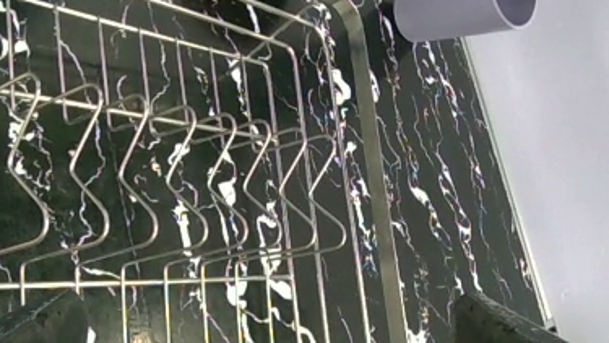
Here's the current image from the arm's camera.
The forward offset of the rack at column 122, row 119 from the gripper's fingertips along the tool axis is 251 mm.
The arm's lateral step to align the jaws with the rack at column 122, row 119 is 109 mm left.
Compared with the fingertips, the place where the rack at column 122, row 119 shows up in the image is higher.
